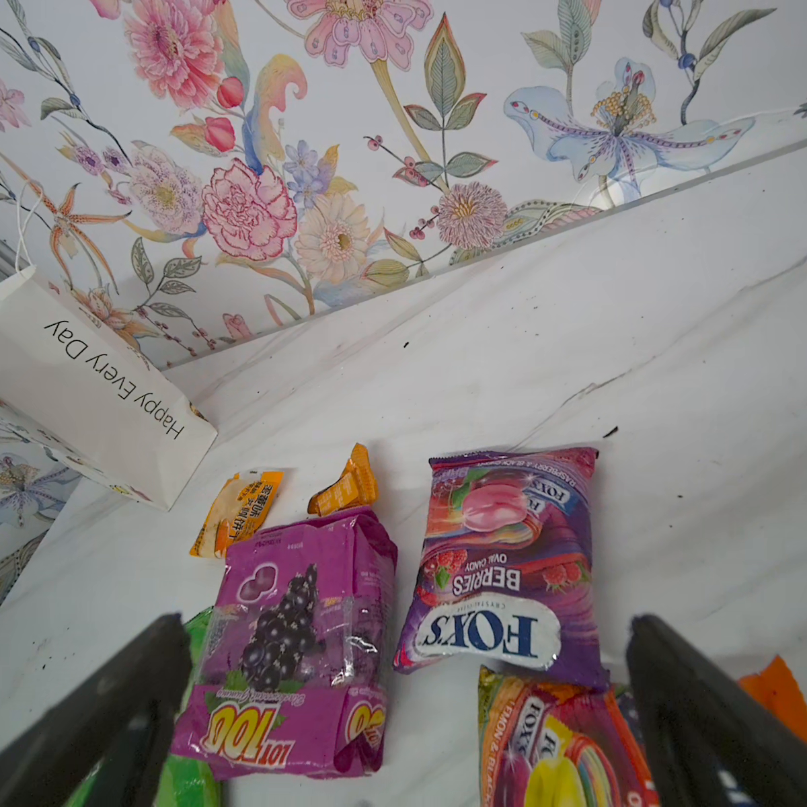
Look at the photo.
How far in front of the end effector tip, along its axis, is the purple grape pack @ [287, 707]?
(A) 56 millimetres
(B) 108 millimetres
(B) 108 millimetres
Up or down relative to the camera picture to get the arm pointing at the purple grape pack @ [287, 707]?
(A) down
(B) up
(A) down
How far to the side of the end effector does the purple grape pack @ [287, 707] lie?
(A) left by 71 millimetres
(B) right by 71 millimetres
(A) left by 71 millimetres
